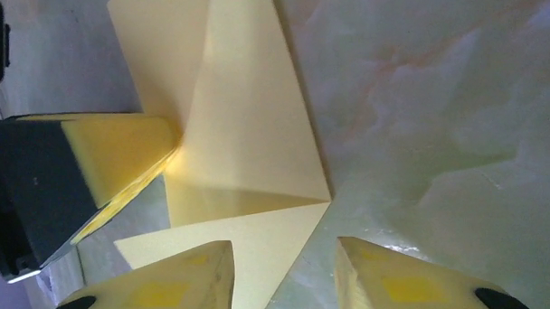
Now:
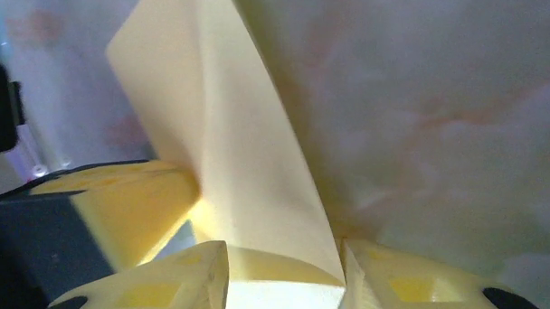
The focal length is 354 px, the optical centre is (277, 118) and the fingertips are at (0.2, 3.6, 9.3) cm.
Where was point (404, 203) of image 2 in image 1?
[360, 139]
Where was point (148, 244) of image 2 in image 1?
[130, 179]
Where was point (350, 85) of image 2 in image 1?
[327, 39]
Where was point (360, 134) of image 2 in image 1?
[330, 80]
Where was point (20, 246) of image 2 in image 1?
[2, 168]
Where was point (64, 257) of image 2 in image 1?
[45, 182]
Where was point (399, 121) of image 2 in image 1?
[362, 68]
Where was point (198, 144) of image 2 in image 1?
[188, 93]
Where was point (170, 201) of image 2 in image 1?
[153, 143]
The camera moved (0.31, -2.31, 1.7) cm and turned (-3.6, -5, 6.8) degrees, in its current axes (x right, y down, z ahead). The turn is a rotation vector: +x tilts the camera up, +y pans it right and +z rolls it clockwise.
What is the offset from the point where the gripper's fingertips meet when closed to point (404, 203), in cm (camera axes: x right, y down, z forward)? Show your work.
Match in image 1: (360, 139)
Lens distortion: small
Corrected for the turn = (360, 139) rotated by (3.6, 5, -6.8) degrees = (394, 105)
Shift in y = 105 - 203 = -98 px
Pixels from centre = 105 - 118 = -13 px
Depth = (focal length * move down - pixels from centre * move ahead) / shift = (354 * (-2.31) - (-13) * 1.7) / (-98) = (-817.74 - (-22.1)) / (-98) = -795.64 / (-98) = 8.1 cm
Right of the camera = (x - centre x) * depth / focal length = (404 - 277) * 8.1 / 354 = 2.9 cm
Down from the camera = (y - centre y) * depth / focal length = (203 - 118) * 8.1 / 354 = 1.9 cm
Offset = (right, down, depth) - fingertips = (2.9, 1.9, 8.1) - (0.2, 3.6, 9.3) = (2.7, -1.7, -1.2) cm
Between the fingers? no
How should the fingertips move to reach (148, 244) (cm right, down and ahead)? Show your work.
Match in image 1: (130, 179)
Lens distortion: small
Corrected for the turn = (130, 179) rotated by (3.6, 5, -6.8) degrees = (173, 169)
Shift in y = 169 - 244 = -75 px
Pixels from centre = 169 - 118 = 51 px
Depth = (focal length * move down - pixels from centre * move ahead) / shift = (354 * (-2.31) - 51 * 1.7) / (-75) = (-817.74 - 86.7) / (-75) = -904.44 / (-75) = 12.1 cm
Right of the camera = (x - centre x) * depth / focal length = (148 - 277) * 12.1 / 354 = -4.4 cm
Down from the camera = (y - centre y) * depth / focal length = (244 - 118) * 12.1 / 354 = 4.3 cm
Offset = (right, down, depth) - fingertips = (-4.4, 4.3, 12.1) - (0.2, 3.6, 9.3) = (-4.6, 0.7, 2.8) cm
Between the fingers? no
